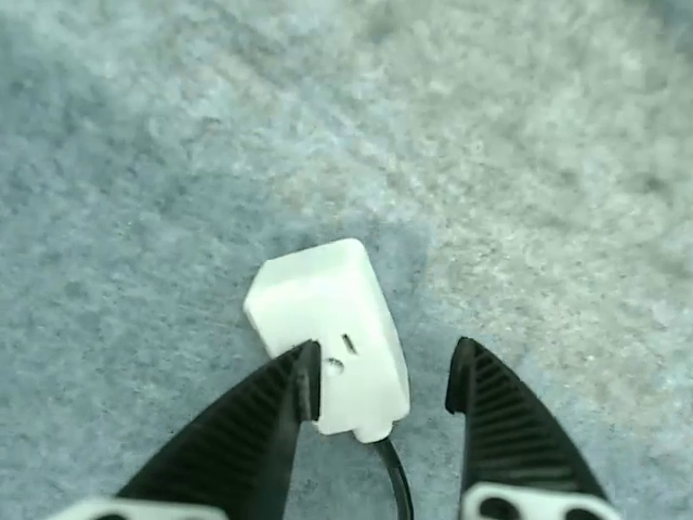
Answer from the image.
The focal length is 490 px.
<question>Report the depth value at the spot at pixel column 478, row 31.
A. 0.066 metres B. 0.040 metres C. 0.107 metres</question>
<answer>C</answer>
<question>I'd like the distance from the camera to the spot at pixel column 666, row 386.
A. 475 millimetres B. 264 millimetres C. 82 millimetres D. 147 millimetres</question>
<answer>D</answer>
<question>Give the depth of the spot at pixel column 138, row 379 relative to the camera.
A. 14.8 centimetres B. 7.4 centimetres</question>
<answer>A</answer>
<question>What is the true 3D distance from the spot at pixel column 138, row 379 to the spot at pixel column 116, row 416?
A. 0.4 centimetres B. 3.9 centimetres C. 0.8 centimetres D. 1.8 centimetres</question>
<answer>D</answer>
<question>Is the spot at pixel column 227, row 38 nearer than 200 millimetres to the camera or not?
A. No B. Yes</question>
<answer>B</answer>
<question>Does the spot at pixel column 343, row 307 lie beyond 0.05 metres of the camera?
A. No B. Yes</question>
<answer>B</answer>
